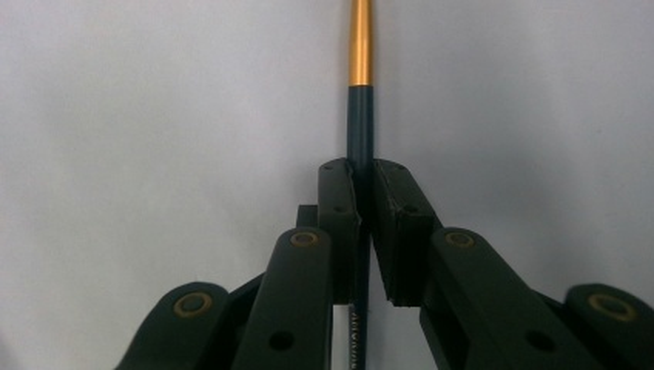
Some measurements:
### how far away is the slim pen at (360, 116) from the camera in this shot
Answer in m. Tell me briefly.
It's 0.100 m away.

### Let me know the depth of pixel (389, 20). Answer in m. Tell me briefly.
0.099 m or so.

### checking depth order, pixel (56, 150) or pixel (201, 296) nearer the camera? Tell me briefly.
Pixel (201, 296), I think.

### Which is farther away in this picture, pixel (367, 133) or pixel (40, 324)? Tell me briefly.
Pixel (40, 324), by depth.

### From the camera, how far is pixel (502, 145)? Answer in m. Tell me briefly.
That's 0.105 m.

